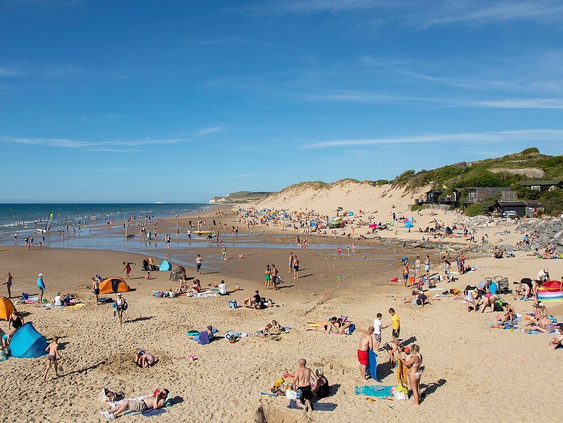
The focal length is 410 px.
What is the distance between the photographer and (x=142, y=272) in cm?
2350

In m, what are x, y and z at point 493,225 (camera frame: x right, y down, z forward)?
(18.62, 1.22, 36.07)

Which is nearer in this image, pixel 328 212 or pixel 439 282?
pixel 439 282

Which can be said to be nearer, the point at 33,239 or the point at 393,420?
the point at 393,420

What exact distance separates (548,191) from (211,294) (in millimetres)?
40418

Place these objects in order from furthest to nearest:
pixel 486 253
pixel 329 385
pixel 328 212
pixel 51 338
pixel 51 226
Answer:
pixel 328 212 > pixel 51 226 > pixel 486 253 > pixel 51 338 > pixel 329 385

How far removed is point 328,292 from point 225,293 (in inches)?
175

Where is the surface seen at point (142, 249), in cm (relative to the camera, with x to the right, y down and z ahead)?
(-1182, 320, 3517)

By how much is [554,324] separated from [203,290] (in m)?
13.3

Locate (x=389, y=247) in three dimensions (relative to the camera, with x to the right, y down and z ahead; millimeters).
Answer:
(8450, 2854, 32259)

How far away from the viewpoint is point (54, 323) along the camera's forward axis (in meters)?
13.8

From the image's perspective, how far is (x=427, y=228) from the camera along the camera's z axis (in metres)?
38.6

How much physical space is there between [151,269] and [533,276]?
19406 millimetres

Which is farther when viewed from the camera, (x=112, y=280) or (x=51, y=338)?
(x=112, y=280)

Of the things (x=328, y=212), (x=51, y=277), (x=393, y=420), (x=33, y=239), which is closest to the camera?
(x=393, y=420)

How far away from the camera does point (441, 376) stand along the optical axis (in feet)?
30.4

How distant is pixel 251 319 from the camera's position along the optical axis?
14.1 m

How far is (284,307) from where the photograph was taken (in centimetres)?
1565

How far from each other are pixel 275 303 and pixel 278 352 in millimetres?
5356

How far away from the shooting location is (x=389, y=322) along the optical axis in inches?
532

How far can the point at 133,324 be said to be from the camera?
13718mm

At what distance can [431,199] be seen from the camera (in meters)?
50.7

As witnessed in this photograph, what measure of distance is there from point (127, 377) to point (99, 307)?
6869 mm
